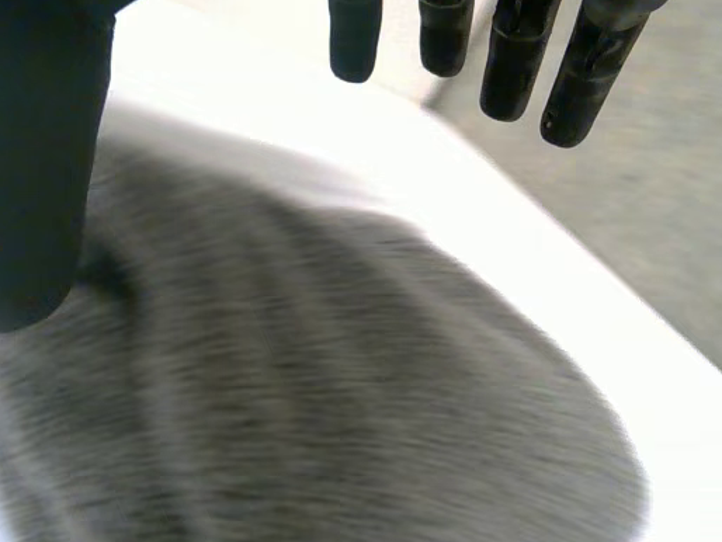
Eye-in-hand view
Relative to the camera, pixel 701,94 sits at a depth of 65.3 centimetres.
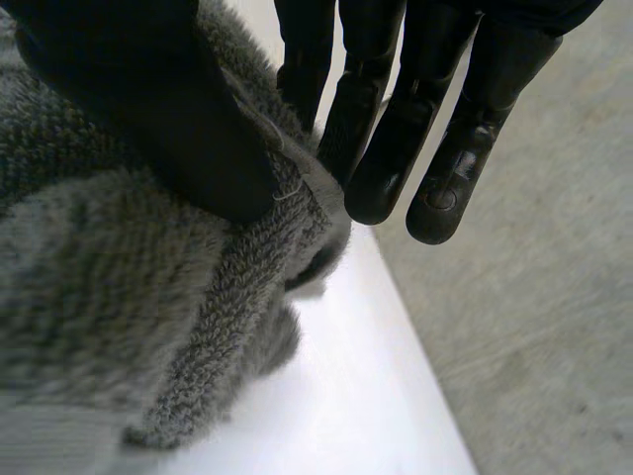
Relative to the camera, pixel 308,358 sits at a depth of 29.2 centimetres.
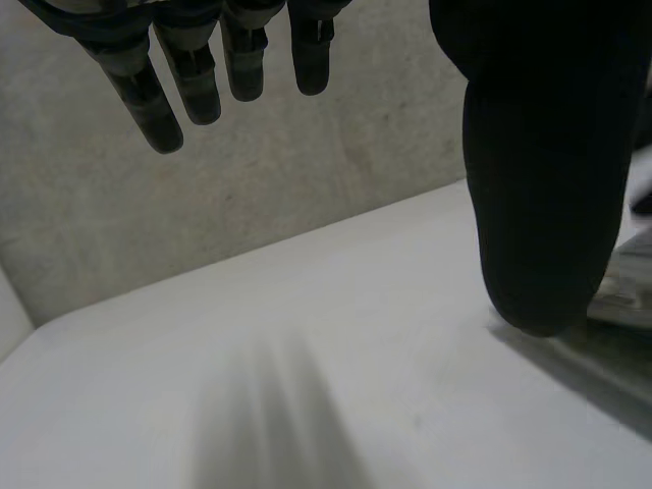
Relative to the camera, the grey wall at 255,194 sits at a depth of 68.5 centimetres.
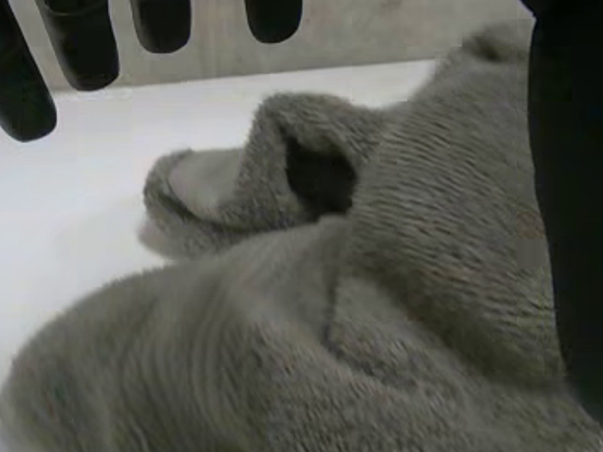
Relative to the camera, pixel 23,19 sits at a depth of 66.3 centimetres.
